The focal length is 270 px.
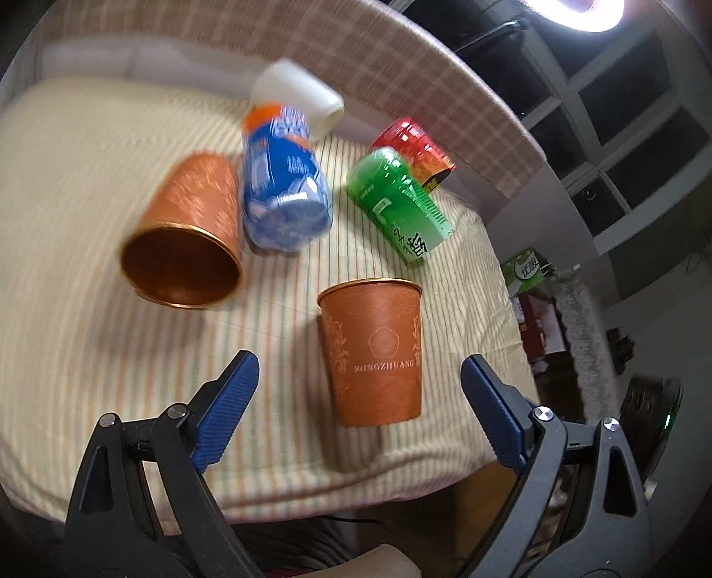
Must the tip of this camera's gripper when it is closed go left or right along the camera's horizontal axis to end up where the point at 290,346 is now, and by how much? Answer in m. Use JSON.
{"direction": "left", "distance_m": 0.045}

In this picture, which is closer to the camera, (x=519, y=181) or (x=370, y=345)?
(x=370, y=345)

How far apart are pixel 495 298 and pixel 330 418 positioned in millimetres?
318

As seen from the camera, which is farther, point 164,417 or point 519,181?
point 519,181

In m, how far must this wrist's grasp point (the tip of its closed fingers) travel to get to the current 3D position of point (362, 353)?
0.021

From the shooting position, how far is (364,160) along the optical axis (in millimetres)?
257

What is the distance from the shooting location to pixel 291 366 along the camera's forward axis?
0.174 meters

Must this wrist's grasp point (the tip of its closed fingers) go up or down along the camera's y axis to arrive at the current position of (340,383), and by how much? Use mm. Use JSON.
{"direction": "down", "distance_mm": 26}

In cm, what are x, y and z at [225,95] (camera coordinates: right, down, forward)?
(-17.4, -24.7, 27.1)

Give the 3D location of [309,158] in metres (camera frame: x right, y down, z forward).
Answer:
(-0.034, -0.090, 0.184)

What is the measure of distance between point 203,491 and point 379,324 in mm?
124

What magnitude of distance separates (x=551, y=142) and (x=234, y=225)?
1758 mm

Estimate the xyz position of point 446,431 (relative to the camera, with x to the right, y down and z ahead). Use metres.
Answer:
(0.083, 0.139, 0.218)

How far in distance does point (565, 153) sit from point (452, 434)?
183.3 centimetres

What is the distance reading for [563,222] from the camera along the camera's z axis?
0.591 m

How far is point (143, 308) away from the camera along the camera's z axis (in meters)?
0.132

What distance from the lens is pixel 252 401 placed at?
0.486 ft

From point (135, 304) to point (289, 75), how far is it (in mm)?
269

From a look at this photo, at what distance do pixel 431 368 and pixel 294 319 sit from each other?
0.138 meters

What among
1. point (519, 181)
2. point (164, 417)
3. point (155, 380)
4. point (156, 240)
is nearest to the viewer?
point (164, 417)

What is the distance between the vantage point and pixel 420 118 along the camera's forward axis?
34.8 cm

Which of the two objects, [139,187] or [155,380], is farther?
[139,187]

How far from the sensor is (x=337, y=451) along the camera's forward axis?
0.160 metres

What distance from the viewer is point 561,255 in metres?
0.753

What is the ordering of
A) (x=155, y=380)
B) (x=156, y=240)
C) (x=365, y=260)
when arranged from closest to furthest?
(x=155, y=380) → (x=156, y=240) → (x=365, y=260)

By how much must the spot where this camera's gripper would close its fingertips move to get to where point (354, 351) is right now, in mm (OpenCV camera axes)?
(-1, 5, 22)

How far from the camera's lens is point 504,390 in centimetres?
8.1
